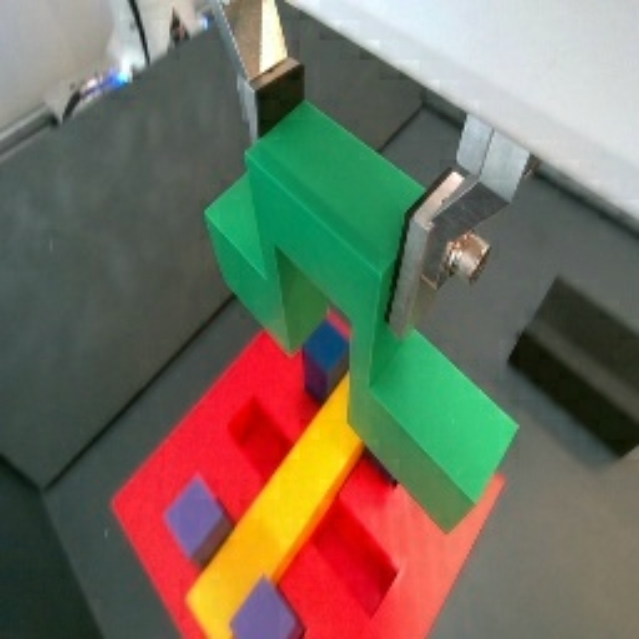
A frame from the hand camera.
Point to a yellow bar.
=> 280,520
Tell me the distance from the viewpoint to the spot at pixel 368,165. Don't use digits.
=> Fourteen centimetres
